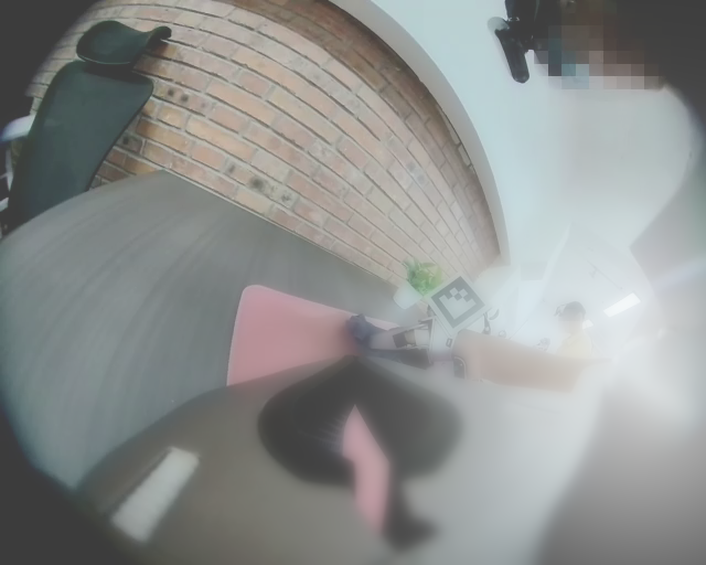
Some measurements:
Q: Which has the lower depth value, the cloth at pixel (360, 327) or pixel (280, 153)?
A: The cloth at pixel (360, 327).
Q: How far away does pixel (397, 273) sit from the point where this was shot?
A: About 82.2 cm.
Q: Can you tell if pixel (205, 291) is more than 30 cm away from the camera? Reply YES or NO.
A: NO.
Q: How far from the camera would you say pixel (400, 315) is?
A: About 59.0 cm.
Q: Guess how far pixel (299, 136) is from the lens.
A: About 37.3 cm.
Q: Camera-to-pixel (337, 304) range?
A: About 37.6 cm.
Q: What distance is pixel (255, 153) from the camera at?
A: About 36.0 cm.
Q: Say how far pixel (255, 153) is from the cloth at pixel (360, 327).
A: About 52.5 cm.
